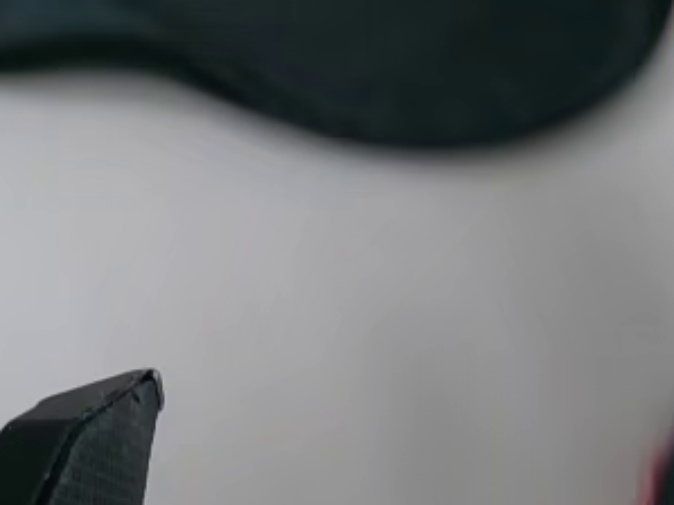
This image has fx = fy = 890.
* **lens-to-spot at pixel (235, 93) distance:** 11 inches
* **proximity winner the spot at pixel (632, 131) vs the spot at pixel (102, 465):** The spot at pixel (102, 465)
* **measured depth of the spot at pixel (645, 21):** 12 inches
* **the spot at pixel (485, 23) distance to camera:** 12 inches
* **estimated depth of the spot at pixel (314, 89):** 11 inches
